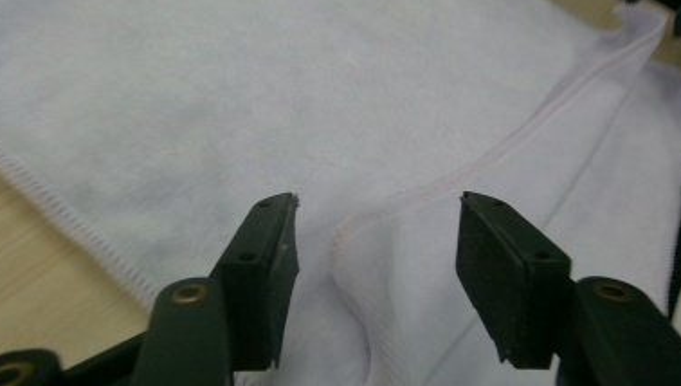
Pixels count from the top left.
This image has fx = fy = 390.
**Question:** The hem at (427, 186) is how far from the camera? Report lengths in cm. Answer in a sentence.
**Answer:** The distance from the camera to the hem at (427, 186) comes out to 18.7 cm.

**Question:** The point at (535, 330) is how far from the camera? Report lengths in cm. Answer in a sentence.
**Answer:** The distance from the camera to the point at (535, 330) comes out to 6.9 cm.

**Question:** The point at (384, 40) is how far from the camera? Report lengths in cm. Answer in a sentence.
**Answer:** The distance from the camera to the point at (384, 40) comes out to 25.0 cm.

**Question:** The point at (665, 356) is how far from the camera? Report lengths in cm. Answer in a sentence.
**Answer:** The distance from the camera to the point at (665, 356) comes out to 5.2 cm.

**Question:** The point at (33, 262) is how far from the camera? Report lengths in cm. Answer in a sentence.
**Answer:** The distance from the camera to the point at (33, 262) comes out to 13.4 cm.

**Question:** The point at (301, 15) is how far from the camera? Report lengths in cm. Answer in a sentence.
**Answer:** The distance from the camera to the point at (301, 15) comes out to 24.5 cm.

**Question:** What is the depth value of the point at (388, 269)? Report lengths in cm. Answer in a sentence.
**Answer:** The estimated depth of the point at (388, 269) from the camera is 15.1 cm.

